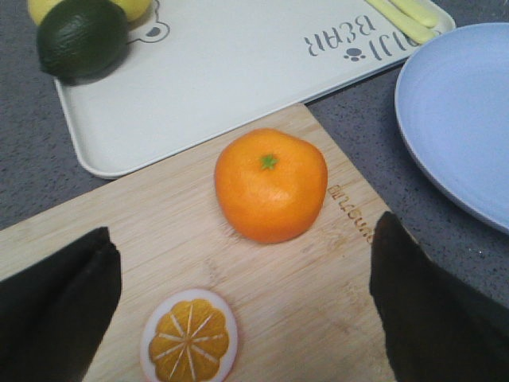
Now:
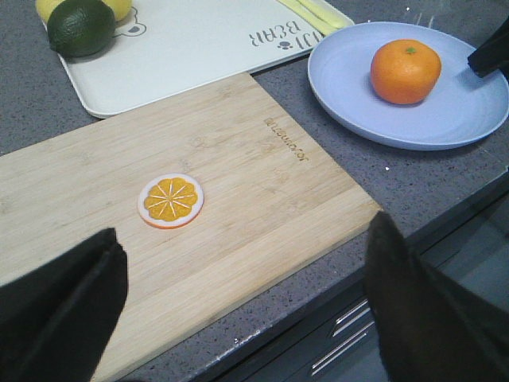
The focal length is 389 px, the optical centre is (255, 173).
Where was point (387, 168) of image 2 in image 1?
out of view
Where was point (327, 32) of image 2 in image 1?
[413, 33]
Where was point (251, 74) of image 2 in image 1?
[308, 104]
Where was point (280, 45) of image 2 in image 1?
[347, 55]
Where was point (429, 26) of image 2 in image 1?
out of view
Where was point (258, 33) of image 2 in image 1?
[316, 36]
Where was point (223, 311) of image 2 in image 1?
out of view
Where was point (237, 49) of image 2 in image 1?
[289, 62]
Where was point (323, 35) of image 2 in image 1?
[408, 38]
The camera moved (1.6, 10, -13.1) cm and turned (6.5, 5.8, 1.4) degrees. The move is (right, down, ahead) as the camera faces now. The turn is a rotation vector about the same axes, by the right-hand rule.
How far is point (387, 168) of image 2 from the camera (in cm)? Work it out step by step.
Match in image 1: out of view, so can't triangulate
Depth by eye ≈ 39.4 cm
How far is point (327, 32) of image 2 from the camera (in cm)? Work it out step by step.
Match in image 1: (413, 33)
Lens distortion: small
Corrected for the turn = (413, 33) rotated by (-6.5, -5.8, -1.4) degrees = (362, 82)
Parallax in y = 82 - 32 = 50 px
Pixels from centre = 82 - 173 = -91 px
Depth = (focal length * move down - pixels from centre * move ahead) / parallax = (389 * 10 - (-91) * (-13.1)) / 50 = (3890 - 1192.1) / 50 = 2697.9 / 50 = 54.0 cm
